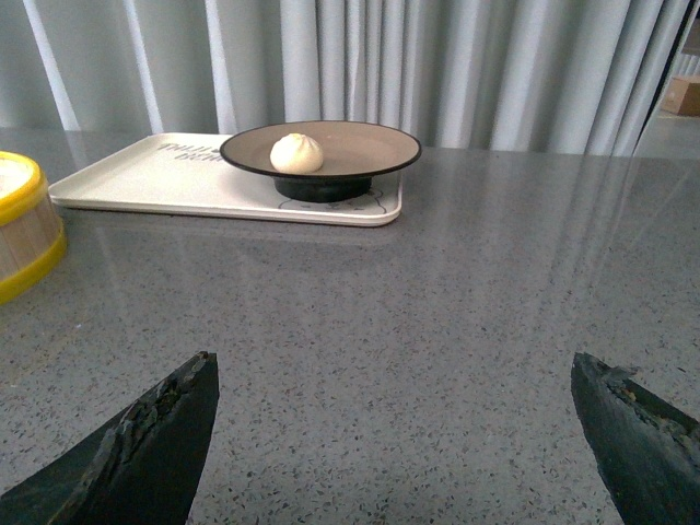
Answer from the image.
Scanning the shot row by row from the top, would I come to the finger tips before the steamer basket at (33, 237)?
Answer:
No.
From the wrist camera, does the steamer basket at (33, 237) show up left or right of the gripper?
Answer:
Left.
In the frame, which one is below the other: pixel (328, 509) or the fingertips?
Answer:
Pixel (328, 509).
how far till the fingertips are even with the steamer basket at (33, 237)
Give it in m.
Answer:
Around 0.220 meters.
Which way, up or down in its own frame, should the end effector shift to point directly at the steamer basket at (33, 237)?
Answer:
Down.
